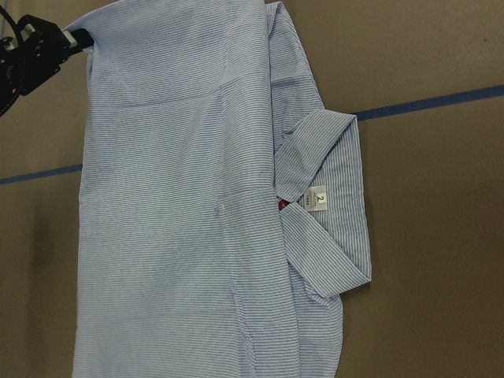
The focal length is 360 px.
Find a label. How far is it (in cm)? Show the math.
Location: (316, 194)
Edge pixels: (304, 198), (327, 198)
Span in the image = 327 - 304 = 23 px
Physical span: about 2.3 cm
Distance from the camera = focal length * physical span / span in the image = 360 * 2.3 / 23 = 36.0 cm
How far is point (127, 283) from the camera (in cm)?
44.0
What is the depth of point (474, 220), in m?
0.31
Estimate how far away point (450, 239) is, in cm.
31.8
